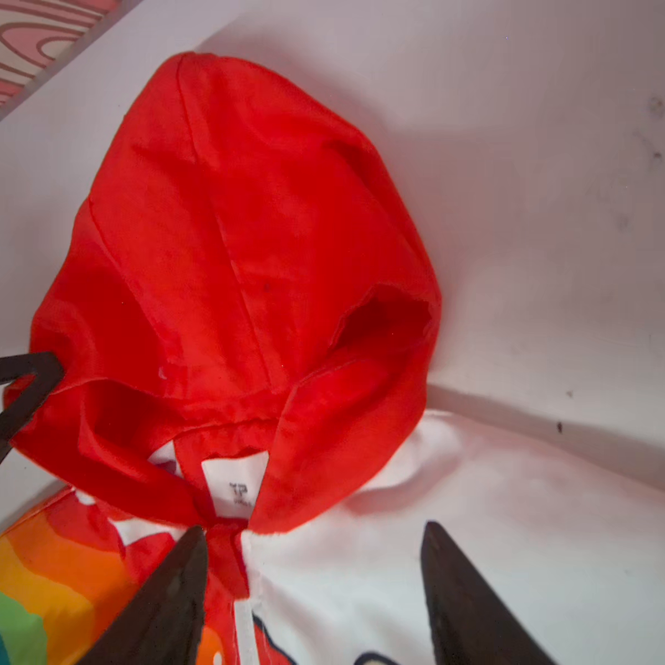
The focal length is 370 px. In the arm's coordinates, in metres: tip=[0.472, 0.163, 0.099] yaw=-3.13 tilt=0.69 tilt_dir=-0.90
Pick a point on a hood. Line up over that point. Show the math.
Hood: pixel (236, 317)
Where the gripper would land: (400, 467)
Gap right in the image ≈ -0.084 m
Gap up in the image ≈ 0.064 m
Image right, in the arm's axes = (cos(yaw), sin(yaw)) = (cos(-3.13), sin(-3.13)) = (-1.000, -0.012)
Image up, in the arm's axes = (-sin(yaw), cos(yaw)) = (0.012, -1.000)
Move = gap right · image right + gap up · image up = -0.084 · (-1.000, -0.012) + 0.064 · (0.012, -1.000) = (0.085, -0.063) m
New position = tip + move = (0.472, 0.163) + (0.085, -0.063) = (0.557, 0.100) m
Distance to move = √(0.085² + (-0.063)²) = 0.106 m
Lined up already (within 0.02 m)? 0.106 ≥ 0.02, so no
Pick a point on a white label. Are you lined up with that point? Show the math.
White label: pixel (232, 476)
Where the gripper would land: (400, 467)
Gap right in the image ≈ -0.092 m
Gap up in the image ≈ -0.016 m
Image right, in the arm's axes = (cos(yaw), sin(yaw)) = (cos(-3.13), sin(-3.13)) = (-1.000, -0.012)
Image up, in the arm's axes = (-sin(yaw), cos(yaw)) = (0.012, -1.000)
Move = gap right · image right + gap up · image up = -0.092 · (-1.000, -0.012) + (-0.016) · (0.012, -1.000) = (0.092, 0.017) m
New position = tip + move = (0.472, 0.163) + (0.092, 0.017) = (0.564, 0.180) m
Distance to move = √(0.092² + 0.017²) = 0.094 m
Lined up (within 0.02 m)? 0.094 ≥ 0.02, so no
